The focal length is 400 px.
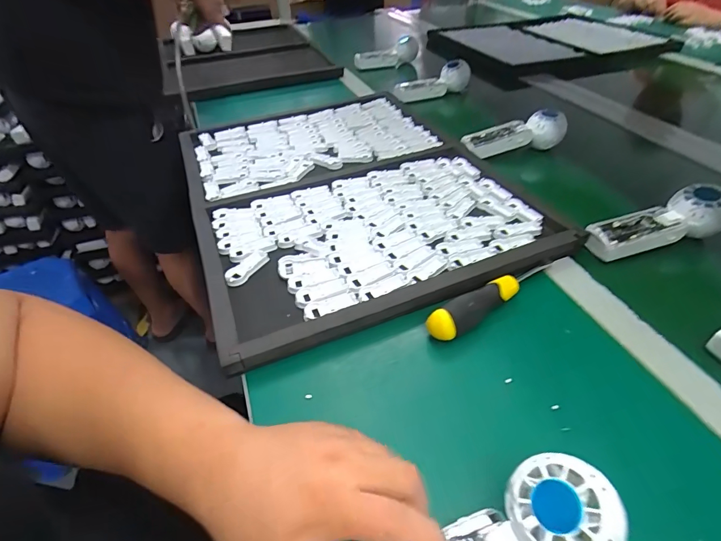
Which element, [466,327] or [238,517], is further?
[466,327]

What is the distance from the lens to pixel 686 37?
1.05 metres

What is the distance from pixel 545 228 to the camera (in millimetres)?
495

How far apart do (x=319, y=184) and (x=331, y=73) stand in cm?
49.9

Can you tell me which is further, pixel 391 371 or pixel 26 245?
pixel 26 245

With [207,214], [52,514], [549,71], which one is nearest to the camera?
[52,514]

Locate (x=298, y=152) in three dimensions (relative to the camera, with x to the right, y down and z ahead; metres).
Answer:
(-0.102, -0.196, 0.671)

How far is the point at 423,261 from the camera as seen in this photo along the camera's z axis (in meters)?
0.46

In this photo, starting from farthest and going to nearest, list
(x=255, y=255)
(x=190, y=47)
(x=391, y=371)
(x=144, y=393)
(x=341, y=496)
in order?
(x=190, y=47) → (x=255, y=255) → (x=391, y=371) → (x=144, y=393) → (x=341, y=496)

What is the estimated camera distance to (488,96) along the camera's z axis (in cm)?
92.9

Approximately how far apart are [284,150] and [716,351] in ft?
2.01

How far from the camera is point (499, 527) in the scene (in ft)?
0.85

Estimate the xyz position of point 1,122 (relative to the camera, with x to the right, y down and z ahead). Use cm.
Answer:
(-100.0, -41.2, 112.8)

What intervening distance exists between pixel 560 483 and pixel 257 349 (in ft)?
0.85

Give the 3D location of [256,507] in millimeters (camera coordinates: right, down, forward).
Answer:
(-62, 140, 239)

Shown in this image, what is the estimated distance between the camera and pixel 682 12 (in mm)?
1184

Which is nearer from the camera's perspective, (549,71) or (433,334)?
(433,334)

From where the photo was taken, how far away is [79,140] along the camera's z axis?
82.0 cm

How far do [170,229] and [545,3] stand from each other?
1.51 m

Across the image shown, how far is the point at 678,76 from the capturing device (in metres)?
1.36

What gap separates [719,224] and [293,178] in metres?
0.55

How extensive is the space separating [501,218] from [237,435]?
39.7 centimetres

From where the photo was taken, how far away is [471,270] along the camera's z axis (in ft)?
1.45
